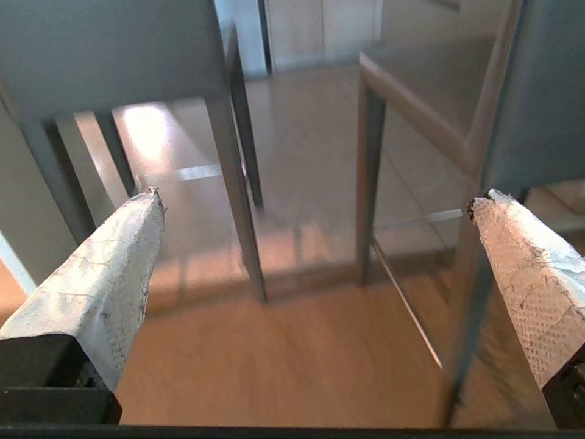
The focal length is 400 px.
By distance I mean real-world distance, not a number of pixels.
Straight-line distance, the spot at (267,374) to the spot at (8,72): 701 millimeters.
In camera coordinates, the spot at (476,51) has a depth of 617 millimeters.
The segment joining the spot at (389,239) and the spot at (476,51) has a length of 585 millimeters.
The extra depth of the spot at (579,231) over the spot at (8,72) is 470 millimeters.
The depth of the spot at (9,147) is 962 millimeters.
